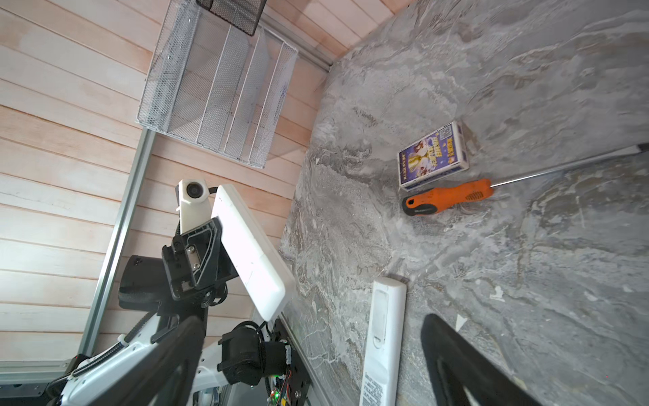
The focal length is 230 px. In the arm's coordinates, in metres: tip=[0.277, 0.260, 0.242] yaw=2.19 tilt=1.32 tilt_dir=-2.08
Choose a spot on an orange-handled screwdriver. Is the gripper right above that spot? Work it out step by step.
Orange-handled screwdriver: pixel (433, 200)
Spot straight below the gripper: (538, 344)
Gap right in the image ≈ -0.027 m
Gap up in the image ≈ 0.142 m
Image right, in the arm's axes = (cos(yaw), sin(yaw)) = (cos(2.19), sin(2.19)) = (-0.580, 0.814)
Image up, in the arm's axes = (-sin(yaw), cos(yaw)) = (-0.814, -0.580)
Move = gap right × image right + gap up × image up = -0.027 × (-0.580, 0.814) + 0.142 × (-0.814, -0.580) = (-0.100, -0.104) m
Target = tip + move = (0.277, 0.260) + (-0.100, -0.104) = (0.177, 0.156) m
Distance to move = √((-0.100)² + (-0.104)²) = 0.144 m
Lined up (within 0.02 m)? 0.144 ≥ 0.02, so no
